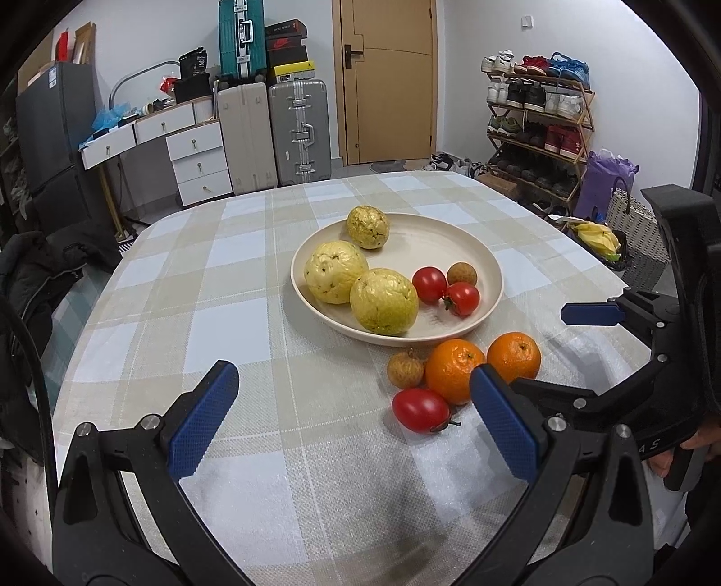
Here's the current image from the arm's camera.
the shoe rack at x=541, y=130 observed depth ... 136.0 cm
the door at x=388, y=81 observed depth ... 209.2 cm
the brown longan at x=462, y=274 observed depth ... 28.0 cm
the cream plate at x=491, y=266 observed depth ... 29.9 cm
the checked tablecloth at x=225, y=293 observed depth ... 30.9 cm
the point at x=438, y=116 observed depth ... 245.5 cm
